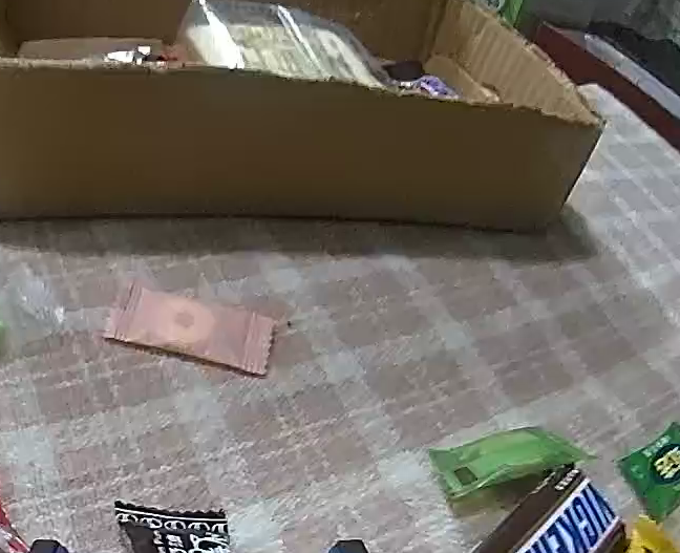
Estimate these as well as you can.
Measured from the camera, point (x=617, y=377) is 23.9 cm away.
The distance between the camera and point (x=620, y=500) comes out to 19.2 cm.
Point (x=532, y=143) appears at a camera distance of 24.9 cm.
Point (x=114, y=196) lies at roughly 21.3 cm from the camera.
Weighing point (x=207, y=27) against point (x=199, y=313) for camera distance, the nearer is point (x=199, y=313).
Measured from the camera, point (x=335, y=158) is 22.9 cm away.
In the real scene, point (x=532, y=143) and point (x=335, y=158) are separated by 8.3 cm, point to point.
Point (x=617, y=377) lies at a distance from point (x=199, y=313) of about 16.3 cm.
